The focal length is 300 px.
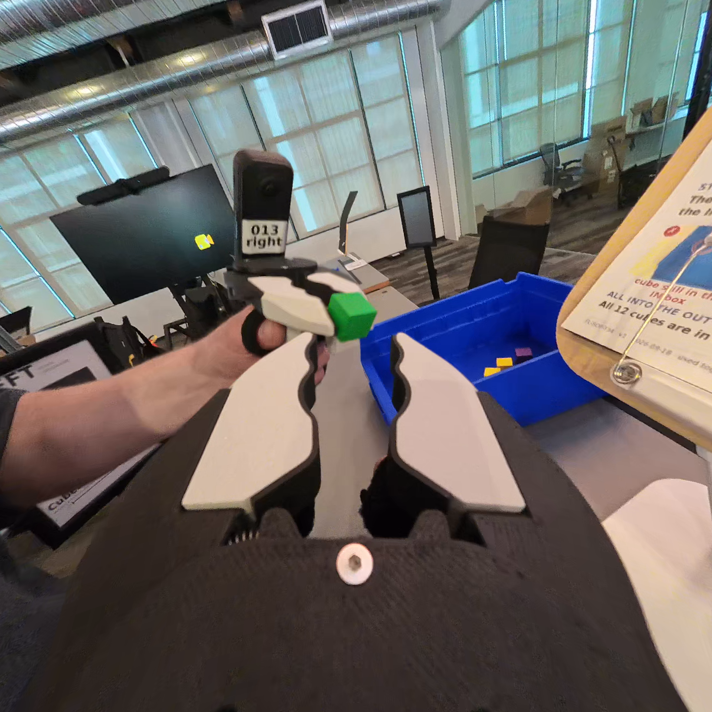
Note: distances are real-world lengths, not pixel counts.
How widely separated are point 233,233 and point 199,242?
38.0cm

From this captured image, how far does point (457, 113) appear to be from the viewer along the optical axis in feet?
14.01

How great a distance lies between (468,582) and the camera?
4.7cm

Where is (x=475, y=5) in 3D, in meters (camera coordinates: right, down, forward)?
(1.260, -3.701, 3.156)

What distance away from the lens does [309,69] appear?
13.171 ft

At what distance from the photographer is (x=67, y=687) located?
0.04 m

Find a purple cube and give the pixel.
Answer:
[523, 352]

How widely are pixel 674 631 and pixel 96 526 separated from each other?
1.63m

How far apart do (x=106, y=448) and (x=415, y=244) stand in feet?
5.91

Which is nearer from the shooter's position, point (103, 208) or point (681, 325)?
point (681, 325)

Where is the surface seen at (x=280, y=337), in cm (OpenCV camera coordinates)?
(-5.2, -1.3, 20.5)

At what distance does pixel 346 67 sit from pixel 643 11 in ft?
12.82

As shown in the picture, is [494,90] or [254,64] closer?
[254,64]

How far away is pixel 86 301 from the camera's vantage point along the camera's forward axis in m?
4.33

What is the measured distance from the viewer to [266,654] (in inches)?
1.58

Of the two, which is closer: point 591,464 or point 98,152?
point 591,464

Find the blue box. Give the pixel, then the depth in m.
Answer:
(539, 401), 0.330 m

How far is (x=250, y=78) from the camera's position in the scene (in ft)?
12.81

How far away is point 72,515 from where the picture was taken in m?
0.53
